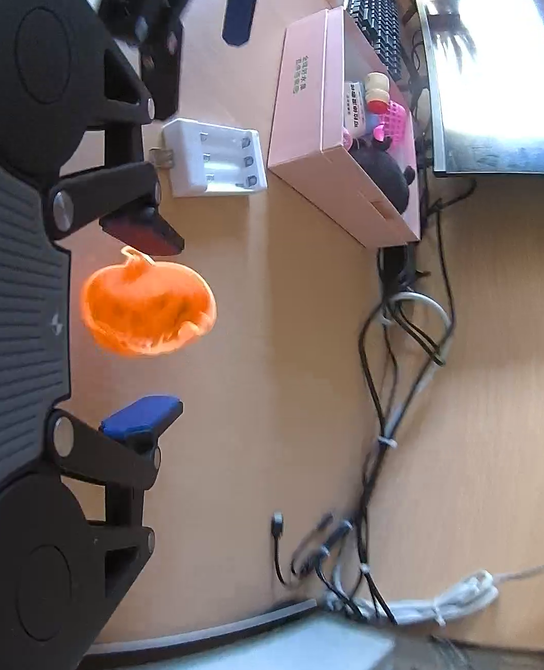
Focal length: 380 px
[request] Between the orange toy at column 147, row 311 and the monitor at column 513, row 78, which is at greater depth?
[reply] The monitor
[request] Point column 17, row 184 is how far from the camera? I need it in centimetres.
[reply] 4.3 centimetres
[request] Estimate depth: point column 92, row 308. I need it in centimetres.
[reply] 12.4 centimetres
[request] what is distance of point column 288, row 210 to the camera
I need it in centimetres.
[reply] 30.9 centimetres
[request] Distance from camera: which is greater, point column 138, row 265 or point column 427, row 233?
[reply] Point column 427, row 233
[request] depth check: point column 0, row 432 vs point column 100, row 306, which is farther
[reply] Point column 100, row 306
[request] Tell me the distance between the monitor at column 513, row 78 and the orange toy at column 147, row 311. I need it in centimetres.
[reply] 62.0 centimetres
